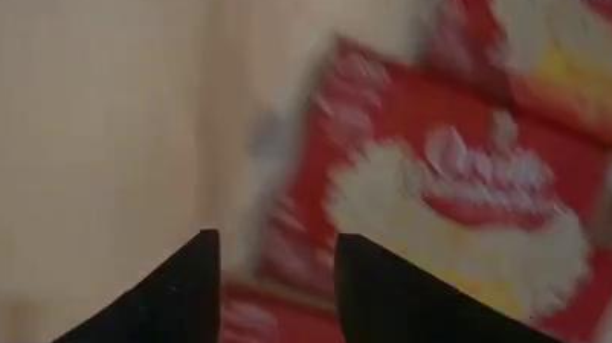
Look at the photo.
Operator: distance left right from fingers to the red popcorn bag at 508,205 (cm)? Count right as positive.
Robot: 10.7
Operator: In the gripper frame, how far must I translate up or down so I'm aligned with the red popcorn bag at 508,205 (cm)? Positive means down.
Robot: 3.2
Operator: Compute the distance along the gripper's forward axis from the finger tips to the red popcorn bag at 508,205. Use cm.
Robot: 10.1
